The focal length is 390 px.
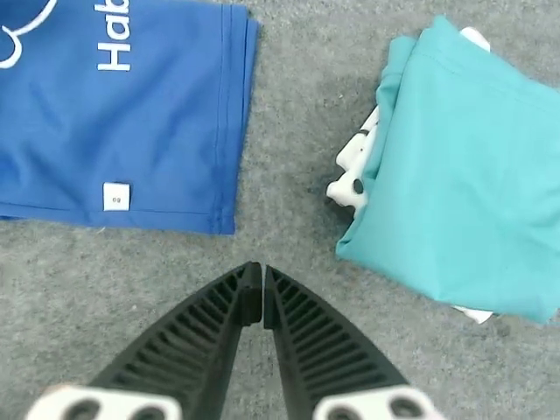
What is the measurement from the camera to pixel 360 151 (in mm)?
261

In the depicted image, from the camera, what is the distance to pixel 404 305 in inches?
11.55

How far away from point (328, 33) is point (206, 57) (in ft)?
0.315

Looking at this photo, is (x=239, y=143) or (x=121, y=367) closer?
(x=121, y=367)

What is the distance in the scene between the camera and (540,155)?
0.260 metres

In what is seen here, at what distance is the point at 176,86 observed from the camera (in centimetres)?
25.2

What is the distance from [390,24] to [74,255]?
0.915 feet

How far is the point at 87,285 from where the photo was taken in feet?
0.792

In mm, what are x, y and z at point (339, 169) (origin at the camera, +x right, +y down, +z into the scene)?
(37, -30, 288)

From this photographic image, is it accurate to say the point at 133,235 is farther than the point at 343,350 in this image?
Yes

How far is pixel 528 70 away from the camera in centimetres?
33.6

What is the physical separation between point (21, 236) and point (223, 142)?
133 millimetres

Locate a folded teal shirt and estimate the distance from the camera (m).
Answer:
(465, 184), 0.249 m

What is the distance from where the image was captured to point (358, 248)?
0.238m

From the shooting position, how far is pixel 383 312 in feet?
0.948

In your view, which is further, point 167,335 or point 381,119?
point 381,119

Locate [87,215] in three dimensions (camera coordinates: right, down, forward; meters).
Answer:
(-0.121, 0.003, 0.239)

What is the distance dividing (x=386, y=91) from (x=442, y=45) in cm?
4.2
